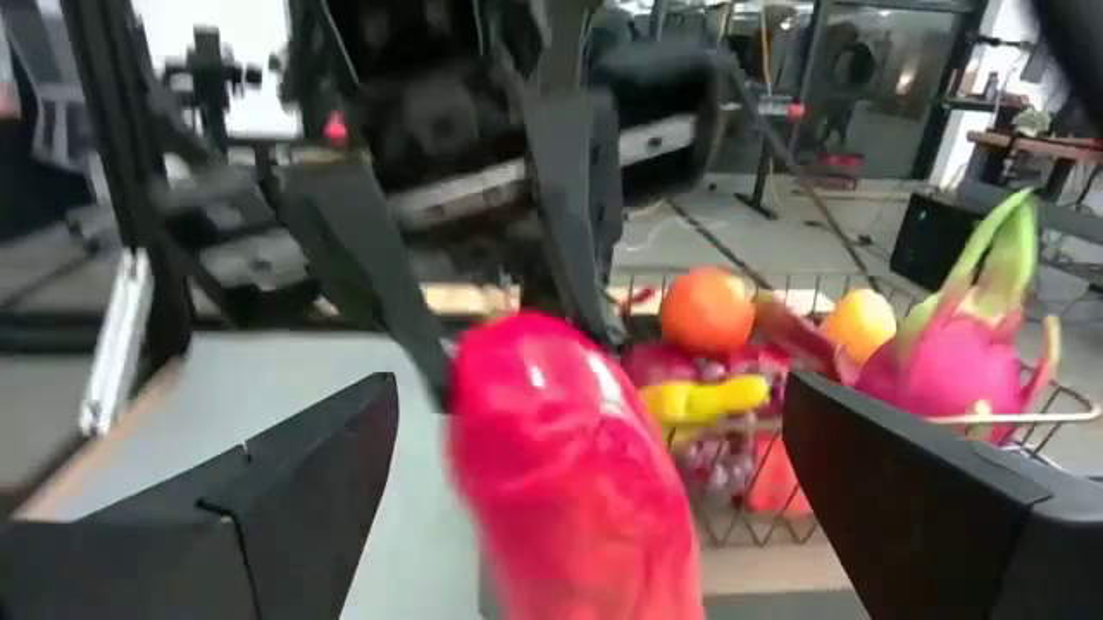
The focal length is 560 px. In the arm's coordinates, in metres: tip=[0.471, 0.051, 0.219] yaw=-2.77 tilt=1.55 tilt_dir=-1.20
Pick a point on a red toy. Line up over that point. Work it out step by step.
Red toy: at (569, 465)
Going straight down, the gripper lands at: (596, 458)
Offset right in the image ≈ -0.006 m
Offset up in the image ≈ -0.002 m
Image right, in the arm's axes = (cos(yaw), sin(yaw)) = (cos(-2.77), sin(-2.77)) = (-0.932, -0.363)
Image up, in the arm's axes = (-sin(yaw), cos(yaw)) = (0.363, -0.932)
Move = offset right × image right + offset up × image up = -0.006 × (-0.932, -0.363) + (-0.002) × (0.363, -0.932) = (0.005, 0.004) m
Target = tip + move = (0.471, 0.051) + (0.005, 0.004) = (0.476, 0.055) m
Length of the move = √(0.005² + 0.004²) = 0.006 m
Lined up to begin with (within 0.02 m)? 0.006 < 0.02, so yes
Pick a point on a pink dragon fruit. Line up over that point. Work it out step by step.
Pink dragon fruit: at (965, 371)
Going straight down, the gripper lands at: (596, 458)
Offset right in the image ≈ 0.232 m
Offset up in the image ≈ 0.187 m
Image right, in the arm's axes = (cos(yaw), sin(yaw)) = (cos(-2.77), sin(-2.77)) = (-0.932, -0.363)
Image up, in the arm's axes = (-sin(yaw), cos(yaw)) = (0.363, -0.932)
Move = offset right × image right + offset up × image up = 0.232 × (-0.932, -0.363) + 0.187 × (0.363, -0.932) = (-0.148, -0.259) m
Target = tip + move = (0.471, 0.051) + (-0.148, -0.259) = (0.323, -0.208) m
Length of the move = √((-0.148)² + (-0.259)²) = 0.298 m
Lined up to begin with (within 0.02 m)? 0.298 ≥ 0.02, so no
